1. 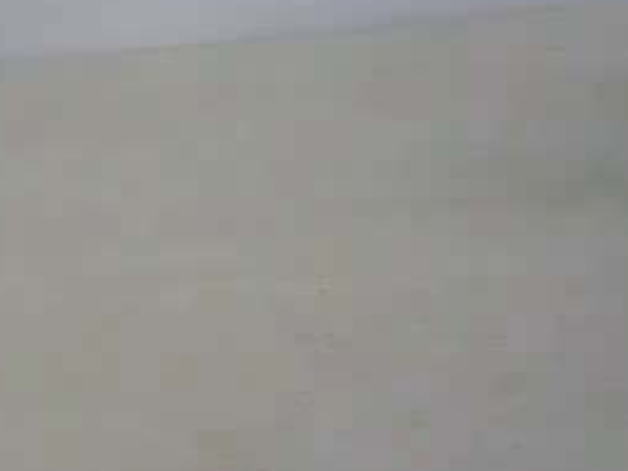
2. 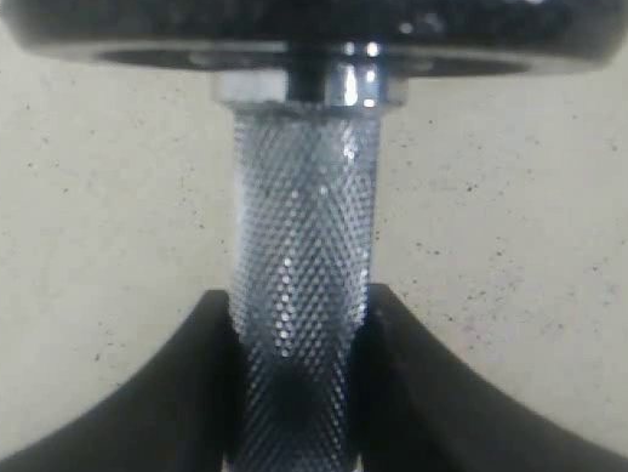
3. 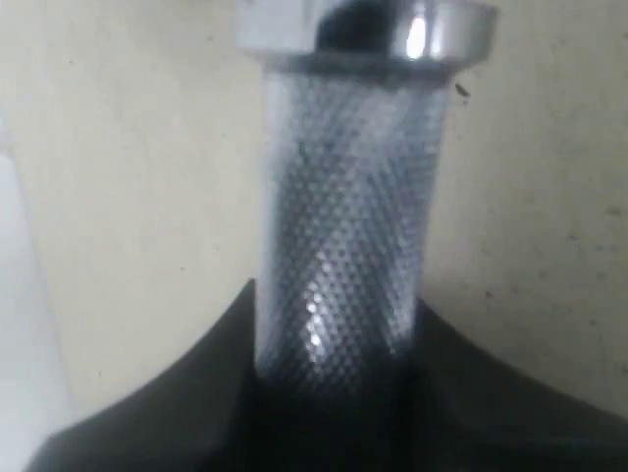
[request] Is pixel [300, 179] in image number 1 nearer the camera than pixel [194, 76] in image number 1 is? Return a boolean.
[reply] true
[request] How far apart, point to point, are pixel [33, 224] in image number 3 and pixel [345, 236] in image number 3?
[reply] 27.0 cm
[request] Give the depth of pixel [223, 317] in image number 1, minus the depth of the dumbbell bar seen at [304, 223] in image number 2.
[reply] 31.9 cm
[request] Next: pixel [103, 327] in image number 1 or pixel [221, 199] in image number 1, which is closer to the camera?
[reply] pixel [103, 327] in image number 1
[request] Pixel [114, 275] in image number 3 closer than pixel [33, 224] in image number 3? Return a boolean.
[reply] true
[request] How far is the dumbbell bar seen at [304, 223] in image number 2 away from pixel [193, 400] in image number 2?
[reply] 3.3 cm
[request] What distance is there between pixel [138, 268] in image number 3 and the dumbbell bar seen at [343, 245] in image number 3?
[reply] 15.7 cm
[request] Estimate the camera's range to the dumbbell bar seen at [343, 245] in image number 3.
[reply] 7.6 cm
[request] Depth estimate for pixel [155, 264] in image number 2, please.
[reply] 20.0 cm
